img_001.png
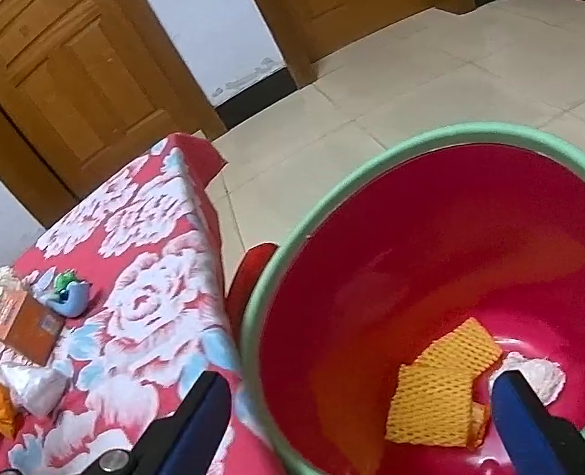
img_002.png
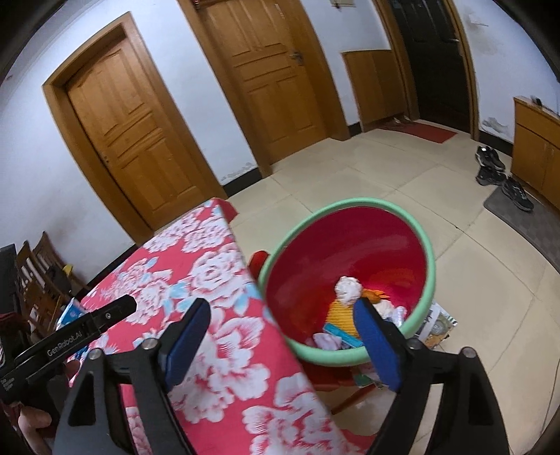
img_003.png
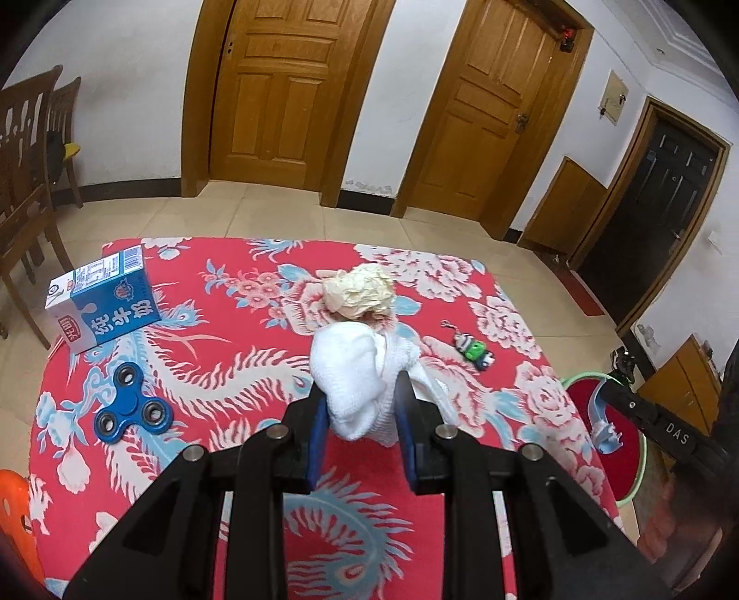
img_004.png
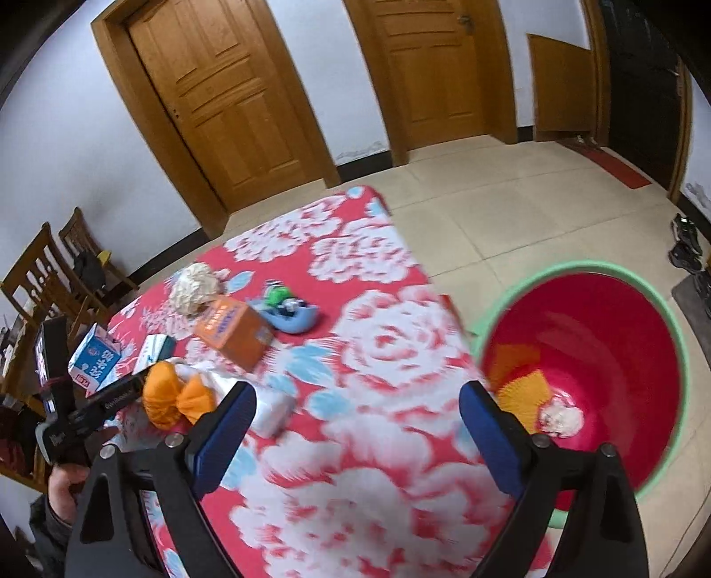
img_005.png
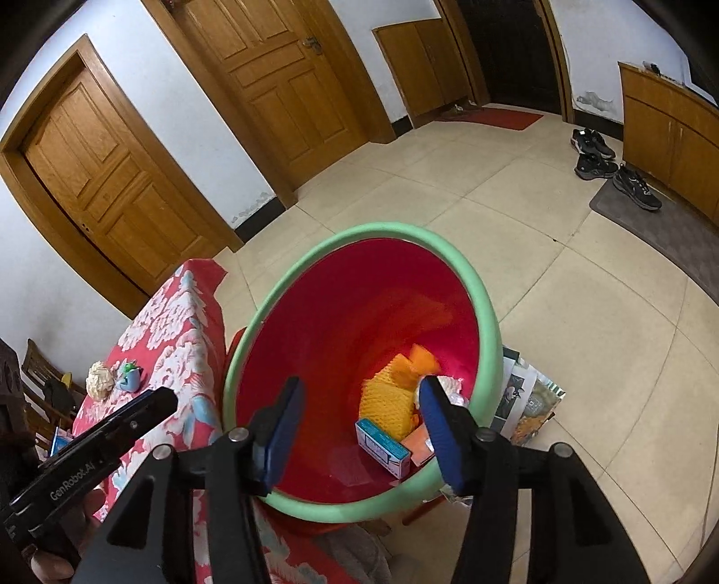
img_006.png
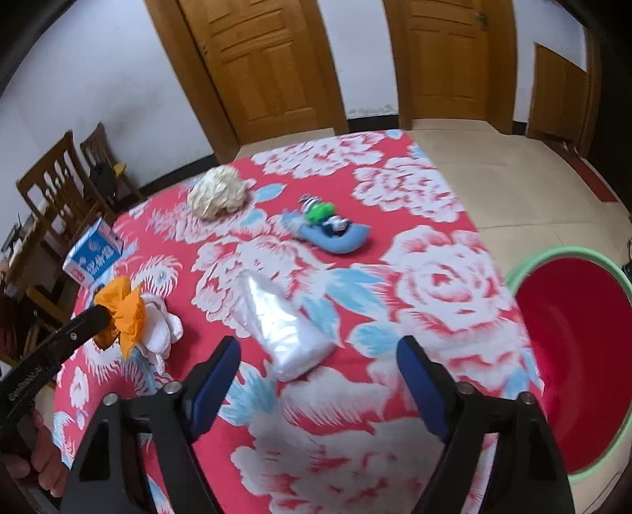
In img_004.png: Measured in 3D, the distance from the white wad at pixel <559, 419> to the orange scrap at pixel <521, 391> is 8 centimeters.
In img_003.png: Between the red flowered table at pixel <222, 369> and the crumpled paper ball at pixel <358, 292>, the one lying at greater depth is the crumpled paper ball.
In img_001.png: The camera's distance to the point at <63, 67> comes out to 162 centimeters.
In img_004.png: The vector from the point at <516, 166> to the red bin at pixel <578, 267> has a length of 152 centimeters.
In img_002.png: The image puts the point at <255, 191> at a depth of 172 centimeters.
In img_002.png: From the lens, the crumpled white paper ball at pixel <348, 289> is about 41 centimeters away.
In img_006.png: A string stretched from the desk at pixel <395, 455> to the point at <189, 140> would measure 200 centimeters.
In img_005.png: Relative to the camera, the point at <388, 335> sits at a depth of 39 centimeters.
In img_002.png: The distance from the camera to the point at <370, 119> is 183 centimeters.
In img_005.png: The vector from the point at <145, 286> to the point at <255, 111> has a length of 149 centimeters.
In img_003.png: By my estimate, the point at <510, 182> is 182 centimeters from the camera.
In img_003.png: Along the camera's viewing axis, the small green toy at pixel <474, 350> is 27 centimeters out.
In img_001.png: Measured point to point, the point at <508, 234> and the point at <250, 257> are 22 centimeters apart.
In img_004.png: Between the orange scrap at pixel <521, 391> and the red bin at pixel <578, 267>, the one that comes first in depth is the red bin.
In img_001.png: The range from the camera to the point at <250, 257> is 37 centimeters.
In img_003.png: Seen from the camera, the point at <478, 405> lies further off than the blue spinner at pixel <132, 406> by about 10 centimeters.
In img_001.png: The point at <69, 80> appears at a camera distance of 167 centimeters.
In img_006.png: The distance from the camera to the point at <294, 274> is 18 centimeters.
